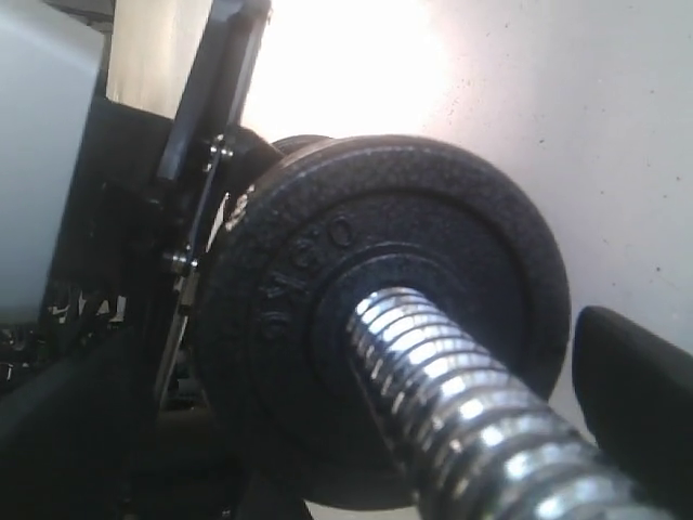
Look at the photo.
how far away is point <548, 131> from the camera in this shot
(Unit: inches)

I'd say 7.5 inches.

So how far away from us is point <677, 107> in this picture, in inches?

Its depth is about 5.9 inches.

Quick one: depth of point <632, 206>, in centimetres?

16.2 centimetres, roughly.

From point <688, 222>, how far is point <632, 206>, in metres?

About 0.017 metres apart.

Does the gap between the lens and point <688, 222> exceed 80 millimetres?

yes

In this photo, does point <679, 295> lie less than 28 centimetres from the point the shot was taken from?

yes

